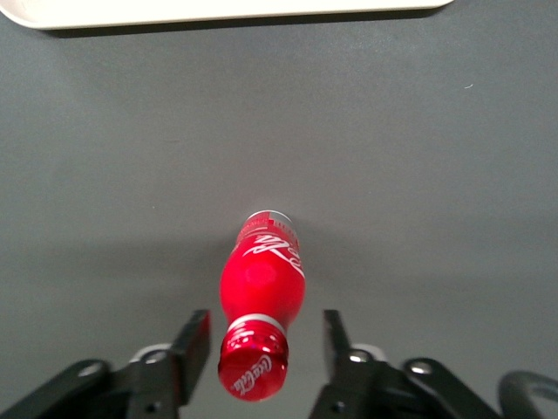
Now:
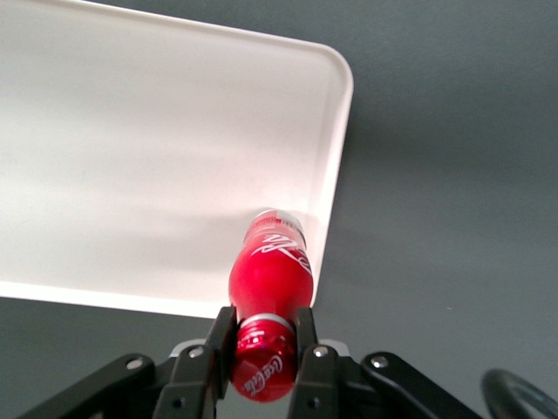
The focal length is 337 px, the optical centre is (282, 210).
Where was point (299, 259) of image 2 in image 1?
moved
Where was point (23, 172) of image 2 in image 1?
out of view
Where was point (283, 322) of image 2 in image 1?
moved
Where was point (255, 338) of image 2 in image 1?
moved
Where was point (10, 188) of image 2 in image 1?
out of view
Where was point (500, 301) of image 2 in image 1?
out of view
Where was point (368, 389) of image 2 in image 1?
on the gripper
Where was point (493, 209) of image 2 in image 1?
out of view
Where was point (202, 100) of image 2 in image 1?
out of view
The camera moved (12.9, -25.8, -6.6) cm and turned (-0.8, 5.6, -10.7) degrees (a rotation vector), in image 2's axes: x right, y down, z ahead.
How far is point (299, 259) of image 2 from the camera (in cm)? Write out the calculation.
Match in image 1: it moved, so can't triangulate
Estimated depth ≈ 19.7 cm
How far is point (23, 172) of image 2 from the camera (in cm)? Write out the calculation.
Match in image 1: out of view, so can't triangulate
Estimated depth ≈ 29.3 cm
